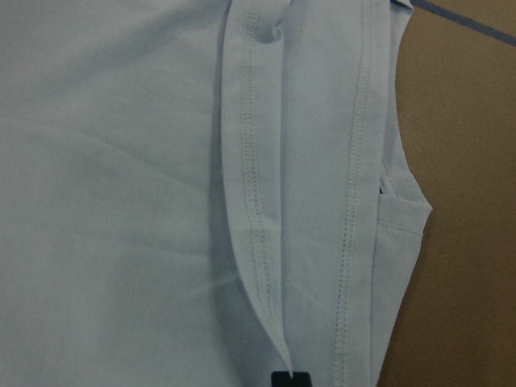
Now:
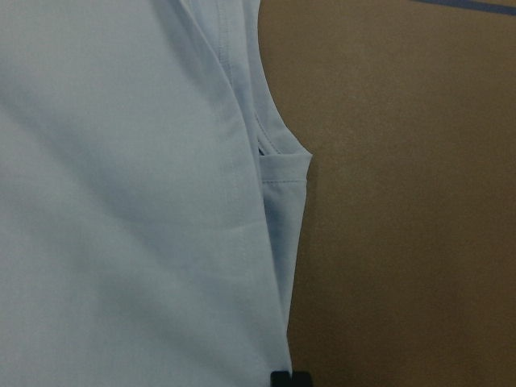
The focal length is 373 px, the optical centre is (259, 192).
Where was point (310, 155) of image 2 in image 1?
[431, 208]
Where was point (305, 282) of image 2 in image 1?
[403, 345]
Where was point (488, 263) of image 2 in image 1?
out of view
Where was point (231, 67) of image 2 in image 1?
[367, 91]
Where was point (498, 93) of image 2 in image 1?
out of view
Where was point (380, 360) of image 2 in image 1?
out of view
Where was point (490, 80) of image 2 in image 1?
out of view
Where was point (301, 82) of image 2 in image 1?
[434, 127]
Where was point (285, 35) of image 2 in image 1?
[425, 72]
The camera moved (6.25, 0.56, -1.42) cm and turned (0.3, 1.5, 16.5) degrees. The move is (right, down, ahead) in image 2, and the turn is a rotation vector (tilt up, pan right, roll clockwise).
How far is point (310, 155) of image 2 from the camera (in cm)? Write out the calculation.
Match in image 1: (431, 208)
Lens distortion: small
Corrected for the turn = (431, 208) rotated by (-0.3, -1.5, -16.5) degrees = (417, 162)
Parallax in x = 417 − 310 = 107 px
Pixels from centre = 417 − 259 = 158 px
Depth = (focal length × move right − pixels from centre × move ahead) / parallax = (373 × 6.25 − 158 × (-1.42)) / 107 = (2331.25 − (-224.36)) / 107 = 2555.61 / 107 = 23.9 cm
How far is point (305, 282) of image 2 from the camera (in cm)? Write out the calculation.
Match in image 1: (403, 345)
Lens distortion: small
Corrected for the turn = (403, 345) rotated by (-0.3, -1.5, -16.5) degrees = (430, 300)
Parallax in x = 430 − 305 = 125 px
Pixels from centre = 430 − 259 = 171 px
Depth = (focal length × move right − pixels from centre × move ahead) / parallax = (373 × 6.25 − 171 × (-1.42)) / 125 = (2331.25 − (-242.82)) / 125 = 2574.07 / 125 = 20.6 cm
